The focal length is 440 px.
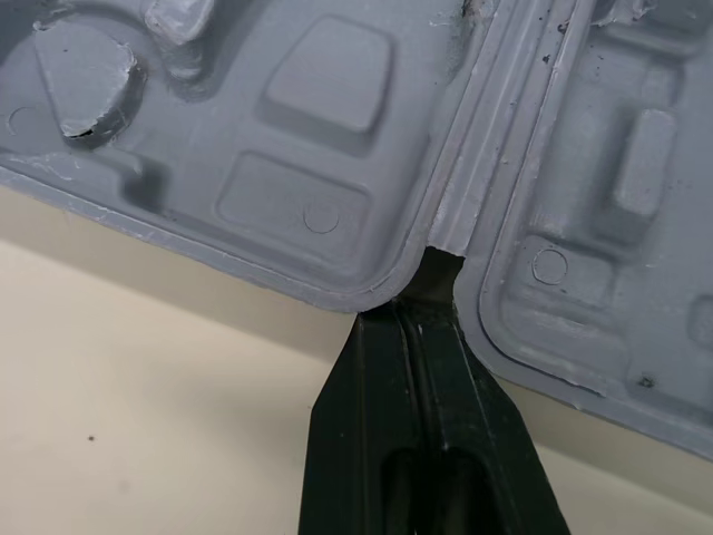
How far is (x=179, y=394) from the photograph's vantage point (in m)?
0.10

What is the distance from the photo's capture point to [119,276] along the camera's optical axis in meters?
0.10

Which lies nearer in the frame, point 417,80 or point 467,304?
point 467,304

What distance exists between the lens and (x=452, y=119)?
9.5 centimetres

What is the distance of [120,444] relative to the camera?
0.326 feet

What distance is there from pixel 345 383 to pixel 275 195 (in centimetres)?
5.0

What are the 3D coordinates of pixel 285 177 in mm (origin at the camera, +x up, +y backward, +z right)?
(20, -99, -16)

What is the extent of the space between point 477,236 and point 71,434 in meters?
0.10

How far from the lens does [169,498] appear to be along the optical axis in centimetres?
9.7

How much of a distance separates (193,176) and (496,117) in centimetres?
6.7

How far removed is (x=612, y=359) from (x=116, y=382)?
0.359ft

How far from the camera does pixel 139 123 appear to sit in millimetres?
100

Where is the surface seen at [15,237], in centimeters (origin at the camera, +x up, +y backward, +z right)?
(0.7, -10.3, -8.2)

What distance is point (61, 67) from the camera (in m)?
0.10

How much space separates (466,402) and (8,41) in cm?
12.9

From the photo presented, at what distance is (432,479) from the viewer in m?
0.06

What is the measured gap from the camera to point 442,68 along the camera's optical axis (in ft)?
0.33

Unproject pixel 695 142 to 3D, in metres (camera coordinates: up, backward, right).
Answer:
(0.029, -0.099, 0.077)

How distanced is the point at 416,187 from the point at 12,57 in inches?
3.94
